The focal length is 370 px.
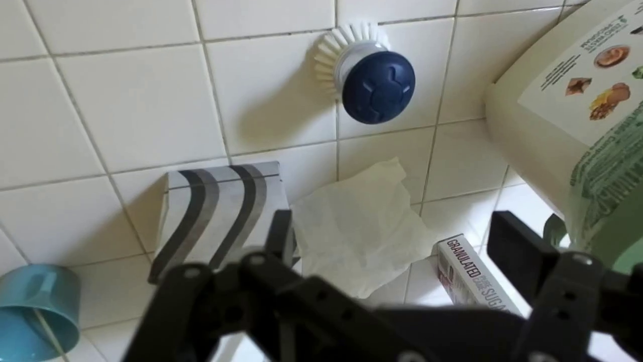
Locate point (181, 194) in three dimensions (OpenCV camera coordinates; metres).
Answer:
(-0.129, 0.011, 0.334)

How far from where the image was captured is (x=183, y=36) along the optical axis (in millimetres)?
295

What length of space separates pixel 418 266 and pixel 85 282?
0.434 m

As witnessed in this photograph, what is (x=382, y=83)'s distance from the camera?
0.884ft

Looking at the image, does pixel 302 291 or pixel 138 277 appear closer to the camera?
pixel 302 291

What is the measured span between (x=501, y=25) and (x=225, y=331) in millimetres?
364

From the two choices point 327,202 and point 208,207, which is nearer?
point 208,207

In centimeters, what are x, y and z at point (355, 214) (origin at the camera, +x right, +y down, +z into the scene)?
(3.8, 3.8, 43.6)

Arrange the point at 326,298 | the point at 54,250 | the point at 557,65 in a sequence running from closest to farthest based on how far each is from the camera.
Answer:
the point at 326,298
the point at 557,65
the point at 54,250

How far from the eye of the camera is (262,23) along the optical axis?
0.991 feet

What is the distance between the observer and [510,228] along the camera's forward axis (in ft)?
0.469

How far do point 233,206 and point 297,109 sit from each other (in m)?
0.110

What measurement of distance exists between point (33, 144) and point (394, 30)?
0.330 metres

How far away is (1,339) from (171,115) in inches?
11.60

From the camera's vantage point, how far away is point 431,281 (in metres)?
0.586

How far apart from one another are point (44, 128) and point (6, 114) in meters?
0.026

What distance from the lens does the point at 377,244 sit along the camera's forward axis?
1.505 ft

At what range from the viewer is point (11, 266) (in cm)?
38.5

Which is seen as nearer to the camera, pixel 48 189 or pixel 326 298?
pixel 326 298

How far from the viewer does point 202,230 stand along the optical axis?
1.038ft

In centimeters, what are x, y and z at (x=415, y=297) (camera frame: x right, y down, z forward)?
(15.1, 18.8, 60.5)

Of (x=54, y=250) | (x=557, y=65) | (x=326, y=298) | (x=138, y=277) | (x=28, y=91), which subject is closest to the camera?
(x=326, y=298)

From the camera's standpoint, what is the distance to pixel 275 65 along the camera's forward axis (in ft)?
1.066
